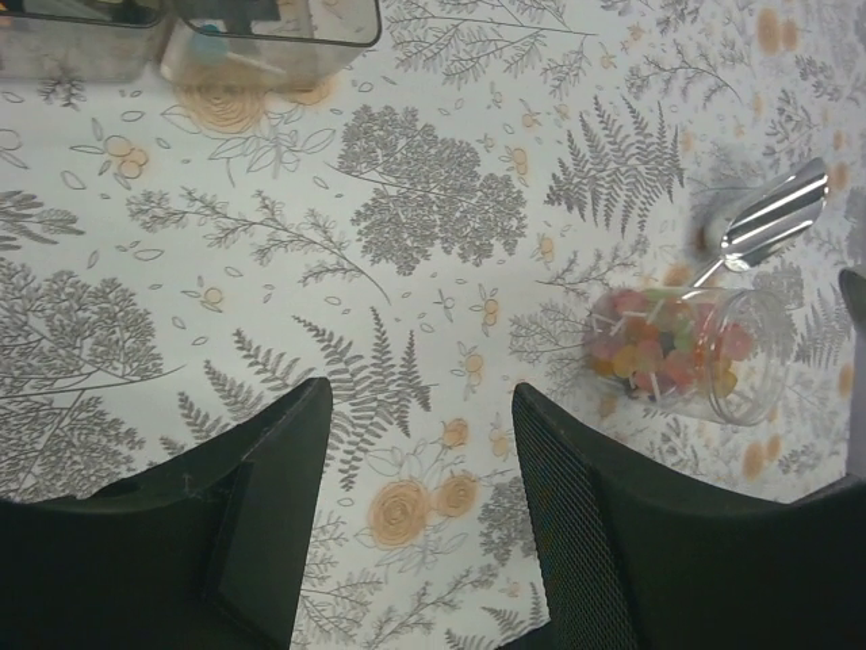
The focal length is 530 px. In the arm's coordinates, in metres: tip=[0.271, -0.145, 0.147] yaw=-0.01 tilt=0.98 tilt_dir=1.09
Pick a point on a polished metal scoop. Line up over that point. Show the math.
Polished metal scoop: at (762, 222)
Going straight down, the gripper lands at: (270, 355)
Gap right in the picture ≈ 0.373 m
Gap up in the picture ≈ 0.093 m
Picture right, in the arm's axes = (cos(yaw), sin(yaw)) = (cos(-0.01), sin(-0.01)) = (1.000, -0.010)
Picture up, in the arm's axes = (-sin(yaw), cos(yaw)) = (0.010, 1.000)
Move = gap right · picture right + gap up · picture up = 0.373 · (1.000, -0.010) + 0.093 · (0.010, 1.000) = (0.374, 0.089) m
Goal = tip + move = (0.271, -0.145) + (0.374, 0.089) = (0.645, -0.056) m
Distance to move = √(0.374² + 0.089²) = 0.384 m
Already lined up (within 0.02 m)? 0.384 ≥ 0.02, so no
